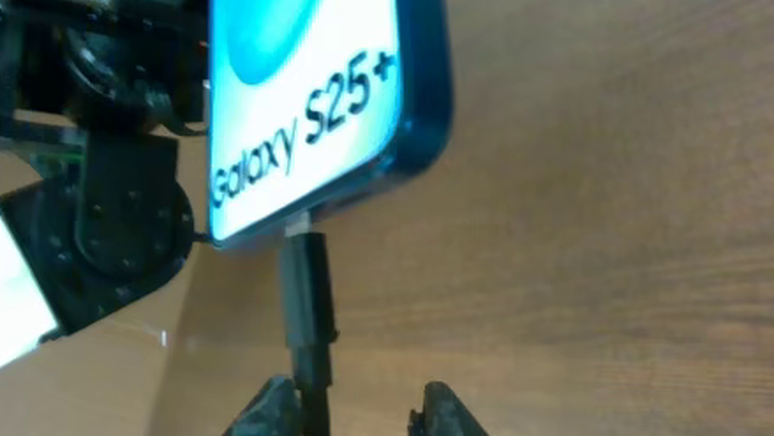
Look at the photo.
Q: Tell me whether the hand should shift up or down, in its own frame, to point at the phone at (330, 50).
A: It's up in the gripper's frame.
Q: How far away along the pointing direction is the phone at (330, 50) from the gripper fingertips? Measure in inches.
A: Close to 0.7 in.
